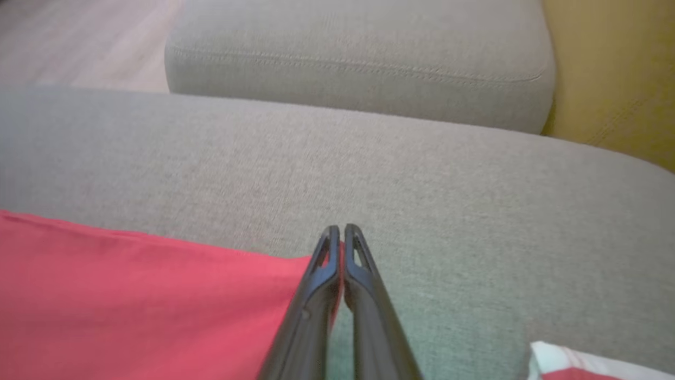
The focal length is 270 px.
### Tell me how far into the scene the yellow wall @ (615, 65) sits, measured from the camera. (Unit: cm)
~26.9 cm

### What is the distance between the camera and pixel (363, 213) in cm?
~17.1 cm

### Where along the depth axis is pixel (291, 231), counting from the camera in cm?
~16.4 cm

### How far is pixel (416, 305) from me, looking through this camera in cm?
~13.8 cm

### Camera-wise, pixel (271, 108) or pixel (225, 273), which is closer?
pixel (225, 273)

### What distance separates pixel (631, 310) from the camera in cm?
~13.7 cm

